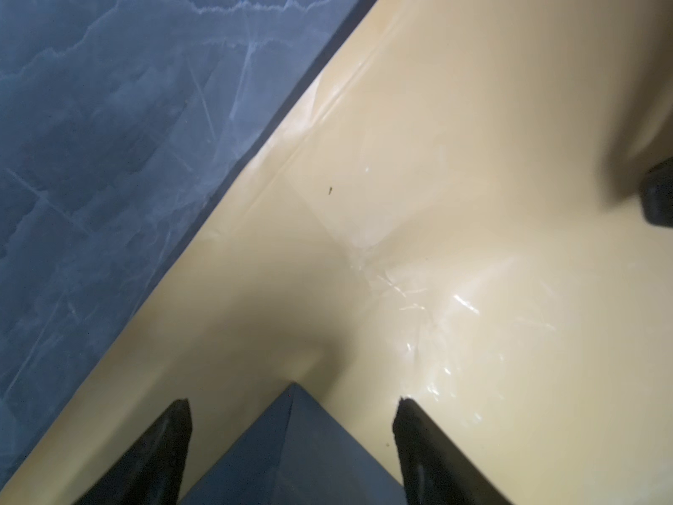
1. Please verify whether the lens is less than 7 cm from the spot at pixel (x=470, y=452).
nope
2. How far away does the spot at pixel (x=90, y=323) sit from the point where this was shot?
12 cm
3. how far is it the spot at pixel (x=548, y=428) to the spot at pixel (x=409, y=99)
14 cm
4. Tell me the distance from the camera to the spot at pixel (x=340, y=153).
12 cm
